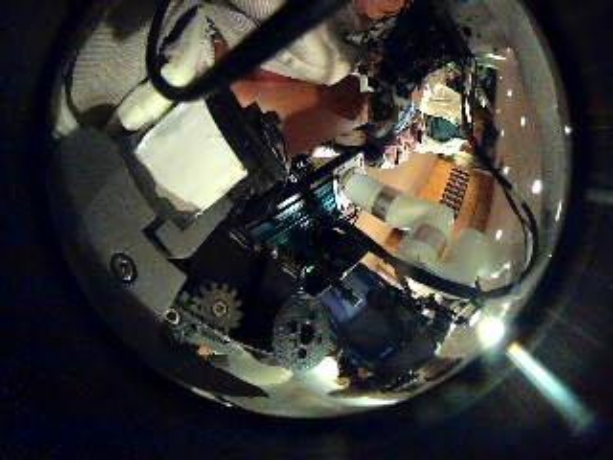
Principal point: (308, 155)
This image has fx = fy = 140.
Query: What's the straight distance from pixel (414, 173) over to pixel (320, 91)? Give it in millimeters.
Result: It comes to 3939mm.
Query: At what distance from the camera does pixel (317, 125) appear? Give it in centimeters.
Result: Roughly 26.4cm from the viewpoint.
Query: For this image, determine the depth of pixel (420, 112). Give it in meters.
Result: 0.738m or so.
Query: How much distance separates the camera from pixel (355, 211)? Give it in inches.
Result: Looks like 19.0in.
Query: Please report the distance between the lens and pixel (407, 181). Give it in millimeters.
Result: Estimated at 2909mm.
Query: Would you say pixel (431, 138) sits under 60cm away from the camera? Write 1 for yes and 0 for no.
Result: 0
